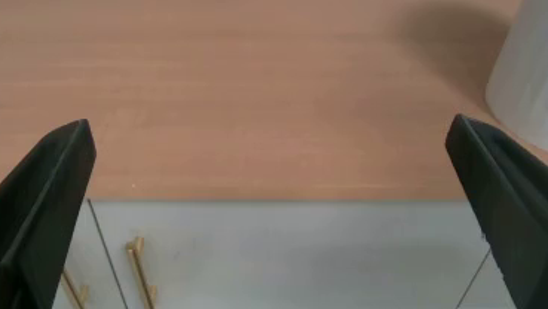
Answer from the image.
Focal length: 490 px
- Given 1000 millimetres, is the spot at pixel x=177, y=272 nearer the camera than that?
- yes
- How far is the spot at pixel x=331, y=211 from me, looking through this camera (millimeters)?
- 422 millimetres
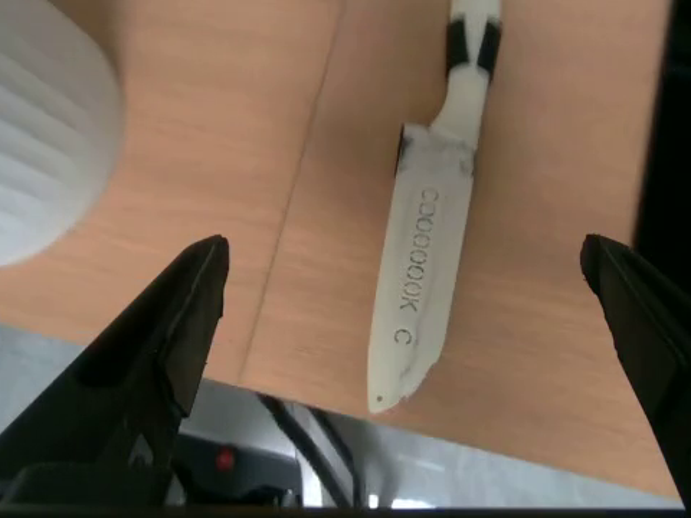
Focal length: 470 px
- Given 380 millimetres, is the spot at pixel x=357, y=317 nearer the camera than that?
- yes
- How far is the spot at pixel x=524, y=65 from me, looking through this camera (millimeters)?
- 295 millimetres
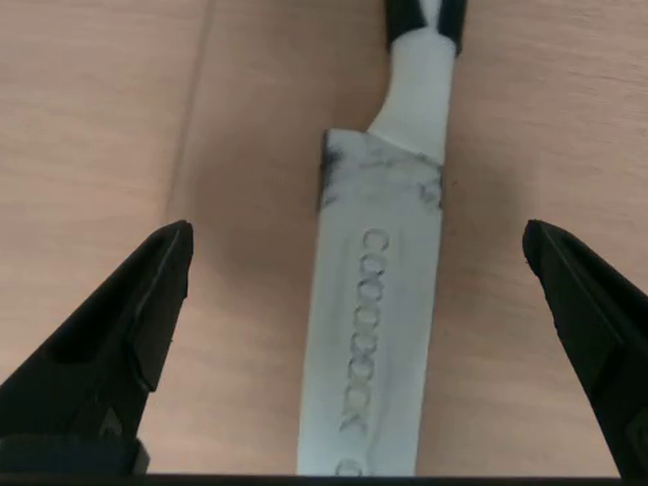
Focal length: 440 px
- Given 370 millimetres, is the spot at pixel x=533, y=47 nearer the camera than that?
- yes
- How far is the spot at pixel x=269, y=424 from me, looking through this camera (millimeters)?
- 165 millimetres
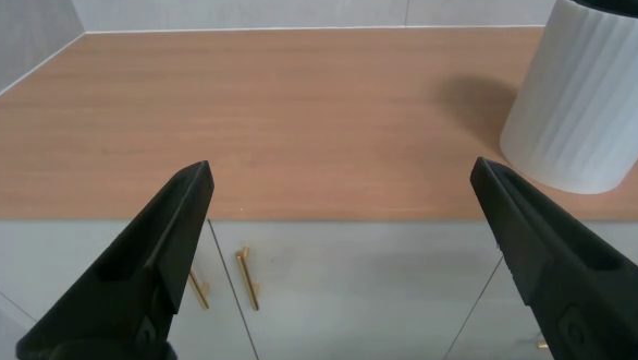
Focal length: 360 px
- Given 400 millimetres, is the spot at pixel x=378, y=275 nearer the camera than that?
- no
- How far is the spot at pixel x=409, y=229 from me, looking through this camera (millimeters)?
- 420 millimetres
